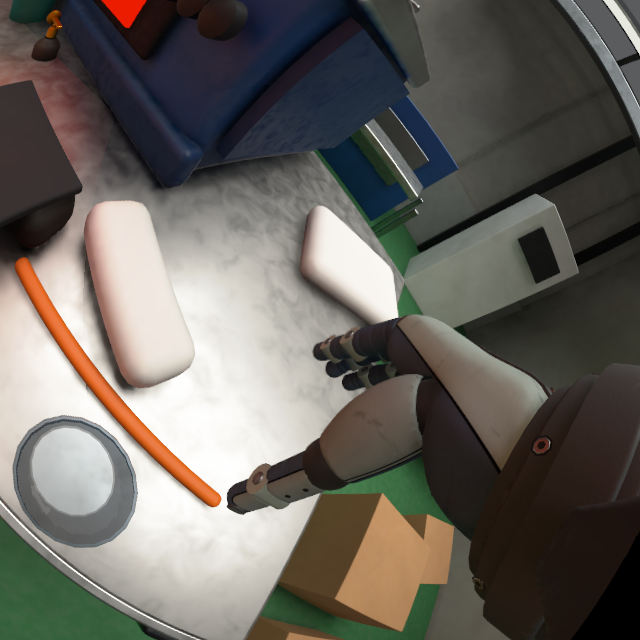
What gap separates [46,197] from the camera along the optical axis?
22.6cm

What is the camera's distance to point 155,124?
39.7 cm

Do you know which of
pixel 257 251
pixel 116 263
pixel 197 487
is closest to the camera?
pixel 116 263

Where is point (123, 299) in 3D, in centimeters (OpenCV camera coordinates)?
(-22.4, -2.3, 29.4)

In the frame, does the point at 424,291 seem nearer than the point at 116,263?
No

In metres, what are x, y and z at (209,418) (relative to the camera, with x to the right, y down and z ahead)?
(-0.160, 0.142, 0.401)

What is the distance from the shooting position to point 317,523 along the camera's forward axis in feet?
4.087

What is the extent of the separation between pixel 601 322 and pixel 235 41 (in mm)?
5024

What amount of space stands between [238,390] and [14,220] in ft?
1.312

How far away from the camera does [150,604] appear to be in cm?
21.1

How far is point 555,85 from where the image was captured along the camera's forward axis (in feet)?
8.468

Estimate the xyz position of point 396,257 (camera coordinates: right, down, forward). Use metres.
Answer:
(1.007, -0.822, 3.833)

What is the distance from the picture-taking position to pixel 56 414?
244mm

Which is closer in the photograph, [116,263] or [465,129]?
[116,263]

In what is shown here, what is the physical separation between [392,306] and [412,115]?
3069mm

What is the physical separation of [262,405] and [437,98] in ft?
16.666

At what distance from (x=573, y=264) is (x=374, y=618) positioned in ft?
12.345

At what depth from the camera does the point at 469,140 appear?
3725 millimetres

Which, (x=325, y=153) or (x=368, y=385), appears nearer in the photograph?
(x=368, y=385)

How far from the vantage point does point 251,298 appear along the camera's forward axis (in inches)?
21.69

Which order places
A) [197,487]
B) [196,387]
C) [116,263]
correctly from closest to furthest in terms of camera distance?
1. [116,263]
2. [197,487]
3. [196,387]

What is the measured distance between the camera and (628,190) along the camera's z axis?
2.783m

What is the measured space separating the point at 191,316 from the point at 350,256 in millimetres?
447
